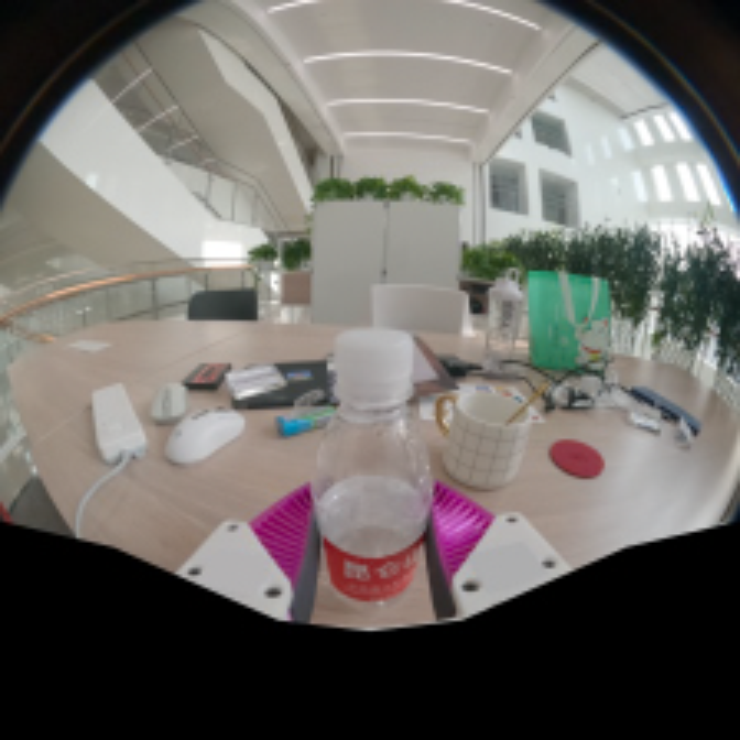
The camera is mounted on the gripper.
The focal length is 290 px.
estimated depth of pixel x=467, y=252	273 cm
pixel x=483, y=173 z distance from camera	576 cm
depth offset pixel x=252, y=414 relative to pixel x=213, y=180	-285 cm
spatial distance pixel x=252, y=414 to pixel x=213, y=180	475 cm
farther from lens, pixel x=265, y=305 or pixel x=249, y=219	pixel x=249, y=219
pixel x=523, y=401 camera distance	47 cm
